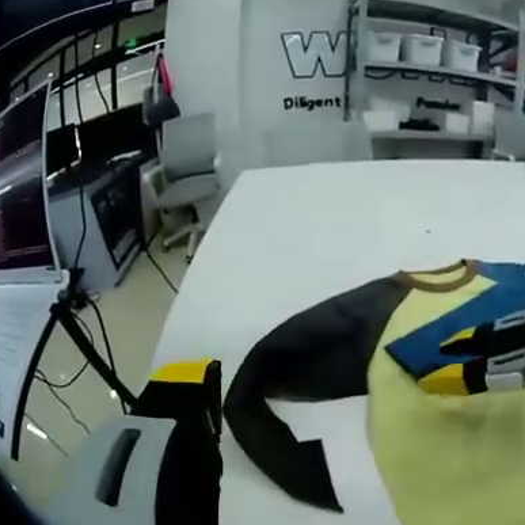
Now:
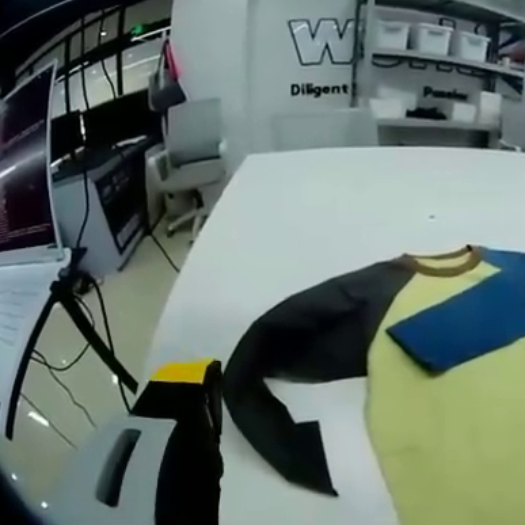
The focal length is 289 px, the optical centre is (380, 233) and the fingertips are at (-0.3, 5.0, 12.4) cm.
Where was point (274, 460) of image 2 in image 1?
[279, 478]
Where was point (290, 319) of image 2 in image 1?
[291, 340]
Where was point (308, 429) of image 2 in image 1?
[312, 447]
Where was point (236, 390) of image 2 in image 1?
[238, 410]
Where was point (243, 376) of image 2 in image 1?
[245, 397]
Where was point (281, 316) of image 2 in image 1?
[281, 338]
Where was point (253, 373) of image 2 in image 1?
[254, 394]
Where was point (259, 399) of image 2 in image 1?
[262, 419]
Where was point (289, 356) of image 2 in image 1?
[290, 376]
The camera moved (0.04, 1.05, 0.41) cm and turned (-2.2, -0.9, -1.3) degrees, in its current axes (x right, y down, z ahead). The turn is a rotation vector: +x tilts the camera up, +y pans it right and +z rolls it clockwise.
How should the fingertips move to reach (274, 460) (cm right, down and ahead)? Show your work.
Same point in image 1: (279, 478)
Lens distortion: too large to triangulate
Estimated depth ≈ 18.1 cm
Right of the camera ≈ -9.3 cm
Down from the camera ≈ 19.9 cm
Offset = (right, down, depth) - fingertips = (-9.3, 19.9, 18.1) - (-0.3, 5.0, 12.4) = (-9.0, 14.9, 5.7) cm
Between the fingers? no
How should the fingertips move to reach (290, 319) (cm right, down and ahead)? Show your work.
Same point in image 1: (291, 340)
Lens distortion: too large to triangulate
Estimated depth ≈ 27.6 cm
Right of the camera ≈ -9.2 cm
Down from the camera ≈ 8.8 cm
Offset = (right, down, depth) - fingertips = (-9.2, 8.8, 27.6) - (-0.3, 5.0, 12.4) = (-8.9, 3.8, 15.2) cm
Between the fingers? no
